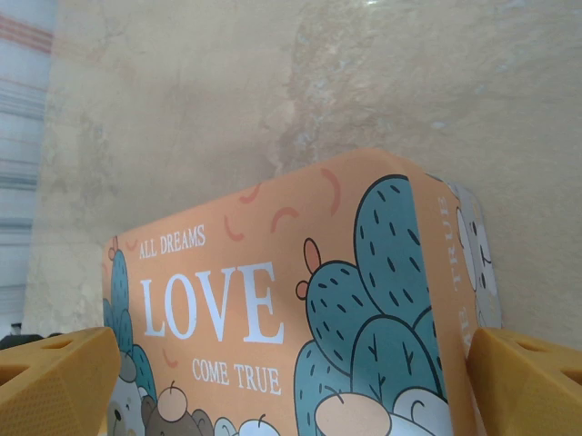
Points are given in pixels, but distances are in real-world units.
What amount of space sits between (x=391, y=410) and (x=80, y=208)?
16.94 inches

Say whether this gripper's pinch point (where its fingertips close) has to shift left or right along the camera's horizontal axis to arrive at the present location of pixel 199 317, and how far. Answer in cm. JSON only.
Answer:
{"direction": "left", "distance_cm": 3.3}

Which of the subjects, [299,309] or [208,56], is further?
[208,56]

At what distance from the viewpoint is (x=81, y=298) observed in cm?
40.5

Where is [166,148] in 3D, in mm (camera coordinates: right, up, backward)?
(-99, 55, -291)

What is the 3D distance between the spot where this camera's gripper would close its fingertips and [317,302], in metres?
0.01

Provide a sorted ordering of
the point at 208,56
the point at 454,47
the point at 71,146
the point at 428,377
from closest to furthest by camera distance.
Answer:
the point at 428,377 → the point at 454,47 → the point at 208,56 → the point at 71,146

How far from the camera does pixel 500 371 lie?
8.0 cm

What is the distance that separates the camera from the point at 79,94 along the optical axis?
43.3 centimetres

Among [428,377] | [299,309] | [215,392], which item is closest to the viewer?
[428,377]

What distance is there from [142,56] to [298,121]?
211 mm

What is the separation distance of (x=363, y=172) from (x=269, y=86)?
0.15 metres

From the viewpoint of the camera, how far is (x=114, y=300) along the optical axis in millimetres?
180

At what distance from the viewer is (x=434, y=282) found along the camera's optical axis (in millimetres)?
82

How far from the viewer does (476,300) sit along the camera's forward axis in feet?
0.35

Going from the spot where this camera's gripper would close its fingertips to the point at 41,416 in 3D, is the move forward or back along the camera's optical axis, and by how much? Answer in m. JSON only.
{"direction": "back", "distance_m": 0.026}

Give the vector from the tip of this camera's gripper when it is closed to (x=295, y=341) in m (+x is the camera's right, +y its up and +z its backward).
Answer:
(0.001, -0.002, -0.007)

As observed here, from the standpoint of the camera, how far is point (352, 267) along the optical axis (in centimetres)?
9.0

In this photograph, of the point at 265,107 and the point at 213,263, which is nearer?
the point at 213,263

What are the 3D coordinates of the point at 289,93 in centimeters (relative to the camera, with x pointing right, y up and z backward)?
(0.0, 7.0, -20.5)

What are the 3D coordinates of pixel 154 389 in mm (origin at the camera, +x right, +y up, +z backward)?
(-57, -74, -152)

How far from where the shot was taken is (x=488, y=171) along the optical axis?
13.5 cm

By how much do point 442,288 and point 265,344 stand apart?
54 millimetres

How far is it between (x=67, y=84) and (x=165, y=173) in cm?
29.0

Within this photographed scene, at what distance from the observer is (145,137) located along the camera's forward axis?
31.7 centimetres

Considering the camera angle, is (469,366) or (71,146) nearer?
(469,366)

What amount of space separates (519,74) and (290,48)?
0.12 m
